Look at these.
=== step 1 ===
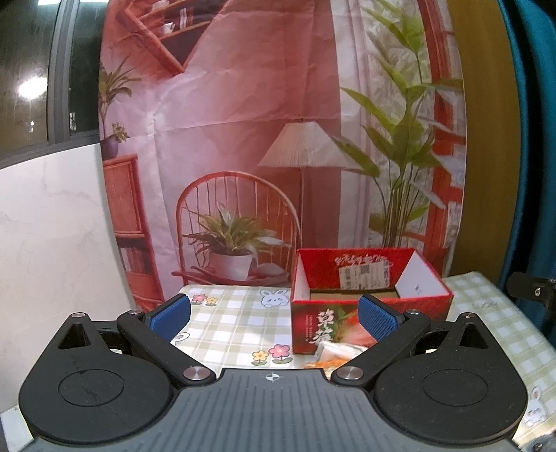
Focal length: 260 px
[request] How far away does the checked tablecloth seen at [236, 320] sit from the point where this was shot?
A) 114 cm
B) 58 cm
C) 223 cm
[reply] B) 58 cm
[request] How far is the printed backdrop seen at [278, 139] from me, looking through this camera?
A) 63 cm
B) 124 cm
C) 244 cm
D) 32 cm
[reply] A) 63 cm
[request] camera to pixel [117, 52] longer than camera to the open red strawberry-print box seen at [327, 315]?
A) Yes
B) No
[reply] A) Yes
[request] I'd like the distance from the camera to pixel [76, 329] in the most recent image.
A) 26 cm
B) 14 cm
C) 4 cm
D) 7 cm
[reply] D) 7 cm
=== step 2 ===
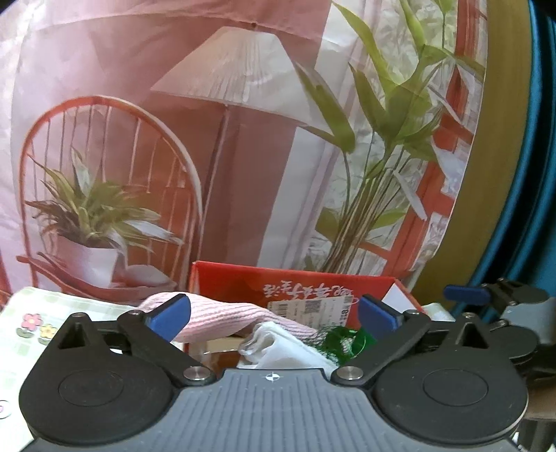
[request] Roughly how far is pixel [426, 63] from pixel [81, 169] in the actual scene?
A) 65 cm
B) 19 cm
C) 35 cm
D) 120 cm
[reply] A) 65 cm
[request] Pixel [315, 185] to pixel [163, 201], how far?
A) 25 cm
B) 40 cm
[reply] A) 25 cm
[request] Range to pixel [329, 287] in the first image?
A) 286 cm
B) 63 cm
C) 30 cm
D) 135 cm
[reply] B) 63 cm
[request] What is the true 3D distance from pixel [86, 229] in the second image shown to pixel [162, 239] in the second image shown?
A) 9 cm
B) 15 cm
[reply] B) 15 cm
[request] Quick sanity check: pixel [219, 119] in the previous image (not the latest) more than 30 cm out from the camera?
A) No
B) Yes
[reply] B) Yes
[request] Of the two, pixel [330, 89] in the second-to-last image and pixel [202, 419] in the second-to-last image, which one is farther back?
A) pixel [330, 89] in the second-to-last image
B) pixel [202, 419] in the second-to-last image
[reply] A) pixel [330, 89] in the second-to-last image
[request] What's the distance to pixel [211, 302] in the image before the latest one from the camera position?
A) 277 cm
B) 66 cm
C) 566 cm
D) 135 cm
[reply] B) 66 cm
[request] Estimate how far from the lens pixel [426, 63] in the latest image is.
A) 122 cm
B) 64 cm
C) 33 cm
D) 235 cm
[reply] C) 33 cm
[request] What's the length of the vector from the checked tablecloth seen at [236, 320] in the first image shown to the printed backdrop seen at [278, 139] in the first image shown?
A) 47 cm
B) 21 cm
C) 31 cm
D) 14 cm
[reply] A) 47 cm
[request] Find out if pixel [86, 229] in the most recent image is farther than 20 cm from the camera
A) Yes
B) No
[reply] A) Yes
